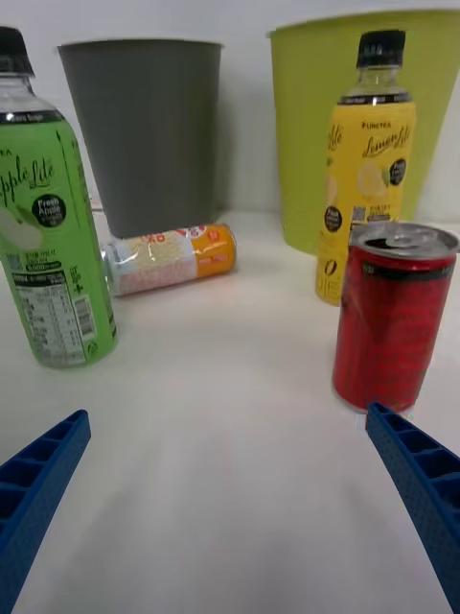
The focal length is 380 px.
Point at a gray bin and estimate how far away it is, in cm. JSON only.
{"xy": [149, 126], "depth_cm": 43.5}
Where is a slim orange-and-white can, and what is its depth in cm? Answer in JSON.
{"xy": [172, 257], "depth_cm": 36.5}
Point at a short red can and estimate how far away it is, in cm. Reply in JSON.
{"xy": [392, 321], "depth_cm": 18.9}
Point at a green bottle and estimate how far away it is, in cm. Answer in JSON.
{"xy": [53, 241], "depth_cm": 22.8}
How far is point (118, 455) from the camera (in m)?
0.21
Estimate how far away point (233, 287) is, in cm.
38.4
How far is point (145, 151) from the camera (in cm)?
45.1
